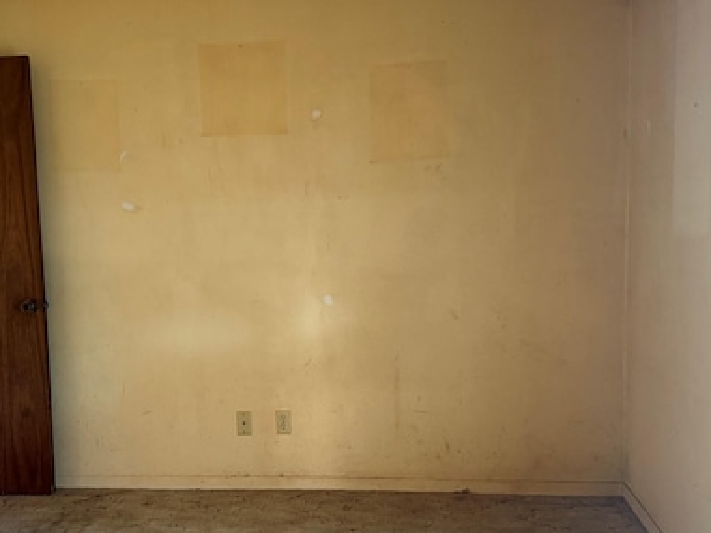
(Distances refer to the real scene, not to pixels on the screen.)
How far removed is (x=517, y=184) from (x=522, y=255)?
0.32 meters

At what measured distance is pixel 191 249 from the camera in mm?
3375

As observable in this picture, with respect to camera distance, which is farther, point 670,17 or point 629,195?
point 629,195

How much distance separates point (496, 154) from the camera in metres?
3.28

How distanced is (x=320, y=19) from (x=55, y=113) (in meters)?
1.32

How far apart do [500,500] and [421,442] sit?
0.43 metres

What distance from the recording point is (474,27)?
326cm

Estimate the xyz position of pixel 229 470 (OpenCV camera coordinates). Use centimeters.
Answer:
(-62, 99, 340)

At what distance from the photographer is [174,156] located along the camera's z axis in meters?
3.35

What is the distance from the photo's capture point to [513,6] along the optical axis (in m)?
3.25

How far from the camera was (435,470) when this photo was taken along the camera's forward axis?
3367mm

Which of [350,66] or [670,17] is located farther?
[350,66]

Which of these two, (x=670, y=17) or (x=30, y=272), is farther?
(x=30, y=272)

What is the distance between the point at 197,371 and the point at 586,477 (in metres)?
1.87

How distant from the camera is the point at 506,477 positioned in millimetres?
3350

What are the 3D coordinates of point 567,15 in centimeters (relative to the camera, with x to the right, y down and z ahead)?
(90, -106, 325)

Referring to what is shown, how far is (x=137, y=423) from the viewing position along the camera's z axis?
3.41 meters

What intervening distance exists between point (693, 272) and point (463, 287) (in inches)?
41.0

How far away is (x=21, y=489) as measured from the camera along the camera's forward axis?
3.29 metres

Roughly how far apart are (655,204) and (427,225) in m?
0.93

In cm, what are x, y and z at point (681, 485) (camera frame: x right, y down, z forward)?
(113, 77, 258)
